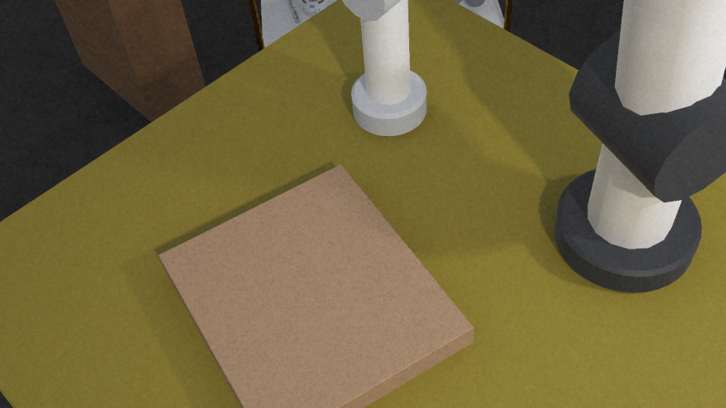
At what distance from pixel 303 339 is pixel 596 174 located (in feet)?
0.995

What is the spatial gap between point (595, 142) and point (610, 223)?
0.168 meters

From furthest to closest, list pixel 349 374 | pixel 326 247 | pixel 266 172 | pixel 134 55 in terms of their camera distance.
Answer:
pixel 134 55 → pixel 266 172 → pixel 326 247 → pixel 349 374

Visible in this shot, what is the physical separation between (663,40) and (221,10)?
72.22 inches

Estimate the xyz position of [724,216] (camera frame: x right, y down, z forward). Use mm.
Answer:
(359, 12, 825)

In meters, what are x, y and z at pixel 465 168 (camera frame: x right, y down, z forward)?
(0.109, -0.038, 0.885)

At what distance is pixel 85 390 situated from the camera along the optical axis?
75.1 centimetres

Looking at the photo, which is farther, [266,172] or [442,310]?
[266,172]

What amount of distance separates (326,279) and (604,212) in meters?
0.261

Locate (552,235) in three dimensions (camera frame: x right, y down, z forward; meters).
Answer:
(0.188, 0.032, 0.824)

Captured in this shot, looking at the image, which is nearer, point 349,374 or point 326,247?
point 349,374

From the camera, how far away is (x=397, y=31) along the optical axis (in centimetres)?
82.7

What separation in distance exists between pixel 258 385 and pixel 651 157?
1.220ft

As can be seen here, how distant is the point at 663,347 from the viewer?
0.741 m

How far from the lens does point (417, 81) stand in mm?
923

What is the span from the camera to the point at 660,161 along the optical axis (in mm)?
626

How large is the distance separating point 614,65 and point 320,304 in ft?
1.076

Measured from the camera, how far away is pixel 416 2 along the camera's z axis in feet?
3.489

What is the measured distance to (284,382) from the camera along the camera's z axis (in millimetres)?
712

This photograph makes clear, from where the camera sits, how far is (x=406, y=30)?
2.753 ft

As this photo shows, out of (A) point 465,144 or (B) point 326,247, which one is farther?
(A) point 465,144

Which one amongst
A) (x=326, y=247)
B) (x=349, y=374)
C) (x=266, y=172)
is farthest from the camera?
(x=266, y=172)

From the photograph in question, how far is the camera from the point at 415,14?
1049 mm
